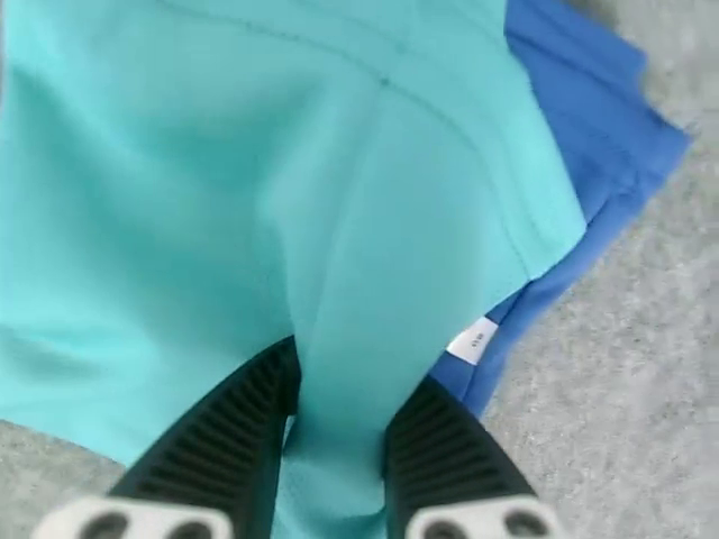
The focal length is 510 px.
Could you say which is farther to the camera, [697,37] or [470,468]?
[697,37]

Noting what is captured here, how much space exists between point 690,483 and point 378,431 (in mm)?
149

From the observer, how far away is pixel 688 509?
0.19m

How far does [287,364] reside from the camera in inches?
4.69

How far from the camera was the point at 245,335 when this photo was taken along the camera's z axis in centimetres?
14.5

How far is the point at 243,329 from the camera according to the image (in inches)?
5.68

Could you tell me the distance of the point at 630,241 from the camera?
0.16m

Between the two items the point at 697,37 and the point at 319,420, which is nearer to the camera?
the point at 319,420

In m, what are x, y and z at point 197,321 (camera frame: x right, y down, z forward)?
(-0.048, 0.014, 0.143)

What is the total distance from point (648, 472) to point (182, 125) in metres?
0.20

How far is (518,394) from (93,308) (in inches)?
5.52

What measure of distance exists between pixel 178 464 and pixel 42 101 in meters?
0.10

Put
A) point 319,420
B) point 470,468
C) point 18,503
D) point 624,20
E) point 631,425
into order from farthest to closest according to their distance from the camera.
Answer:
1. point 18,503
2. point 631,425
3. point 624,20
4. point 319,420
5. point 470,468

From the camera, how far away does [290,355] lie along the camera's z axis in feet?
0.41

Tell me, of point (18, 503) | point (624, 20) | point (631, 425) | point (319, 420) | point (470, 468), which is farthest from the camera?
point (18, 503)

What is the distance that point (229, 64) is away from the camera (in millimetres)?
123

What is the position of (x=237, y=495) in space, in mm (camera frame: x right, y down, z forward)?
(-21, 36, 82)

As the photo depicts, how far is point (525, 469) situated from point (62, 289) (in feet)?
0.55

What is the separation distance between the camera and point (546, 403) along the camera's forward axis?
0.600ft

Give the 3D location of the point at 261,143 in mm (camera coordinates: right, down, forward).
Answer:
(-28, -33, 130)

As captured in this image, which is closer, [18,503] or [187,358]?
[187,358]

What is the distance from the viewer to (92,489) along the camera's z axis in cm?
20.7

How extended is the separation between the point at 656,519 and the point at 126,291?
20.8 centimetres
